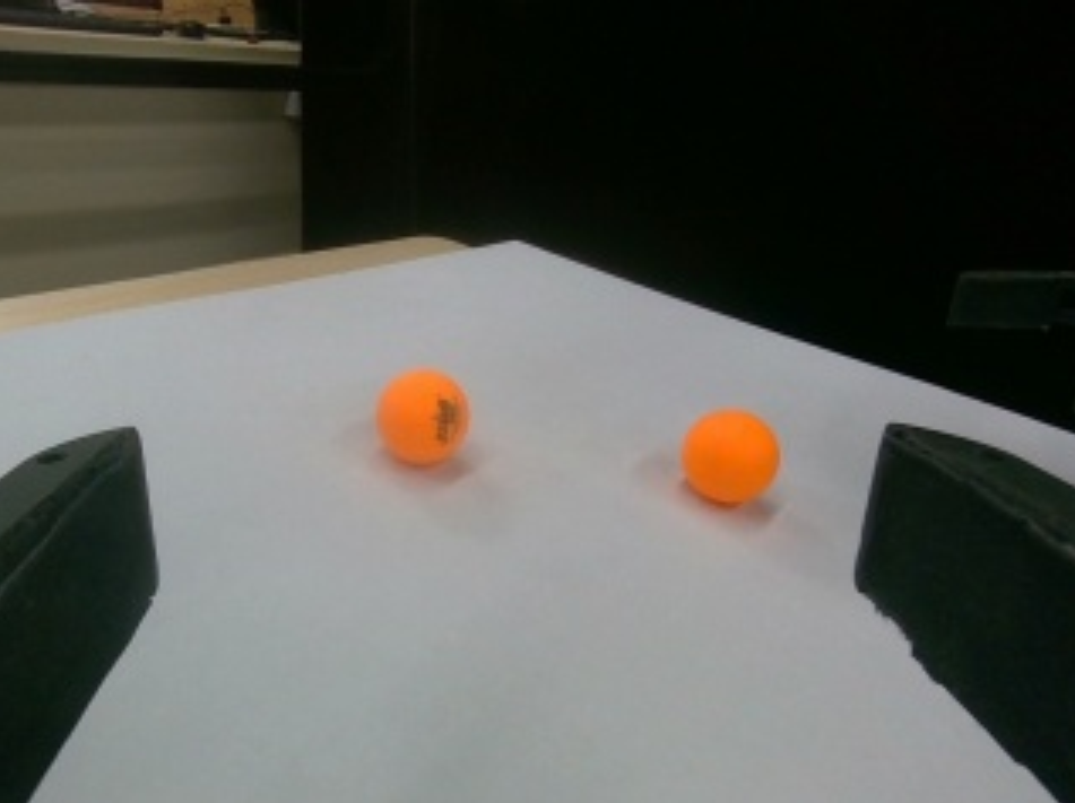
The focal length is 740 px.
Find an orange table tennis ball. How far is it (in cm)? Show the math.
Pixel: (422, 411)
Edges: (378, 416), (469, 416)
Size in pixels = 469 − 378 = 91 px
Real size ≈ 3.8 cm
Distance = focal length × real size / size in pixels = 740 × 3.8 / 91 = 30.9 cm
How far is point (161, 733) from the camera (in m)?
0.194
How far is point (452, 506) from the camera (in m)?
0.299
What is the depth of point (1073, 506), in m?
0.064
